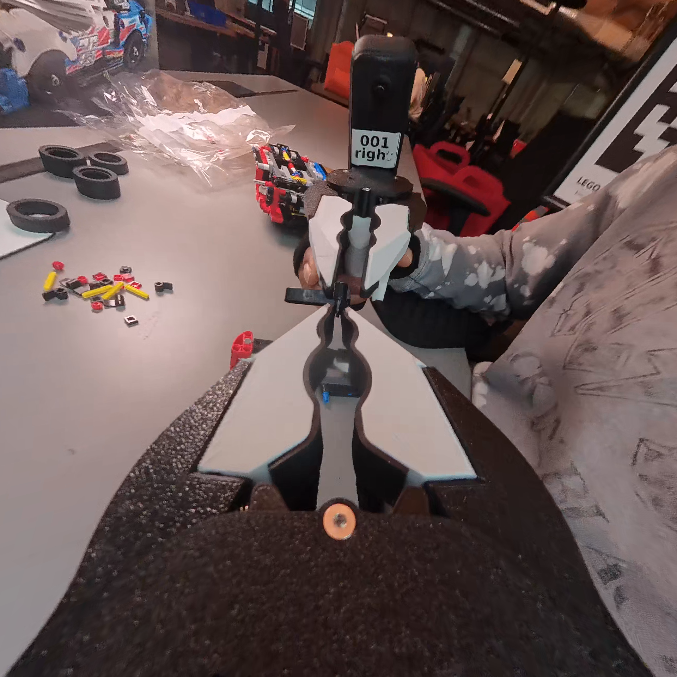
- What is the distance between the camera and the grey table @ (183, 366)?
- 9.3 in
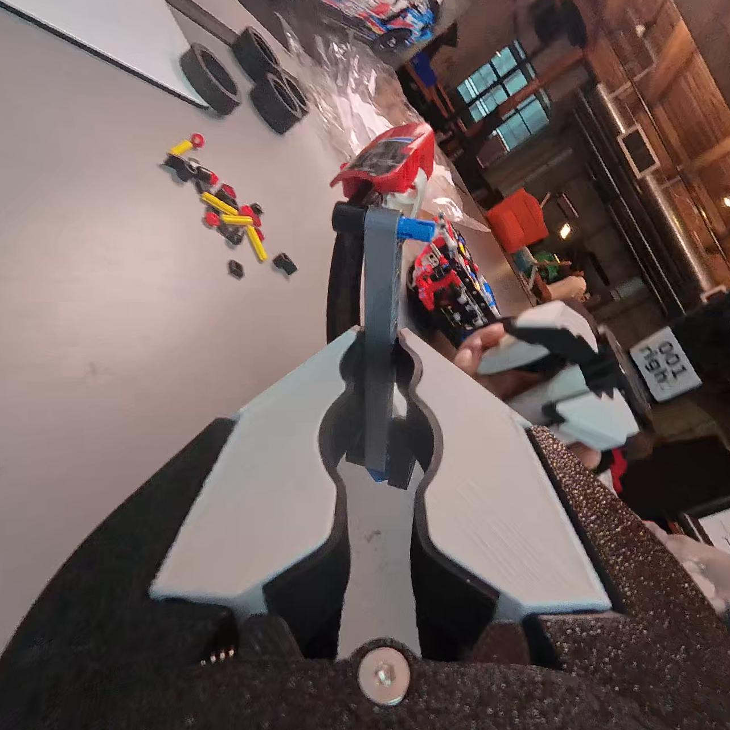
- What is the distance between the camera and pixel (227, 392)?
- 8.1 in
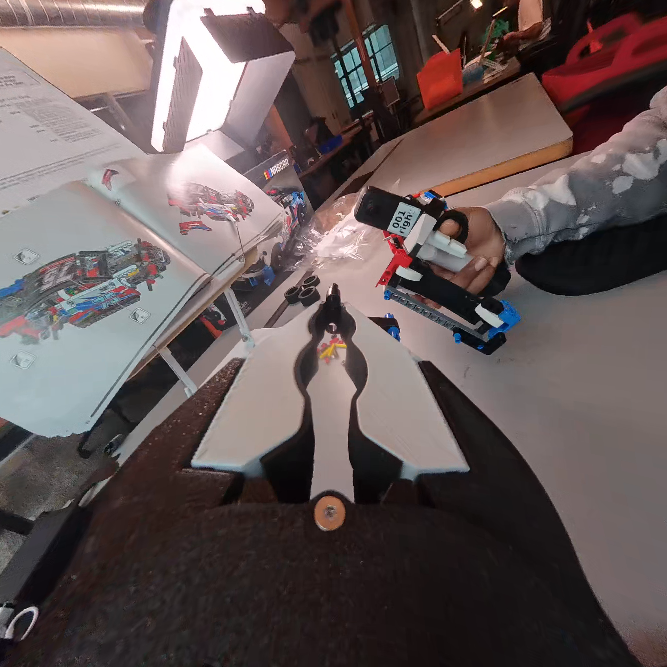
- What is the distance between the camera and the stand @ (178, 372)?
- 16.5 in
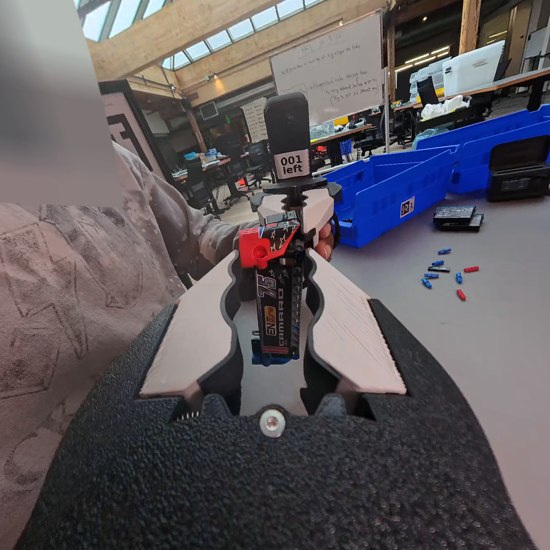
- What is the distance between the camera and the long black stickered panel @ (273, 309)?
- 6.0 in
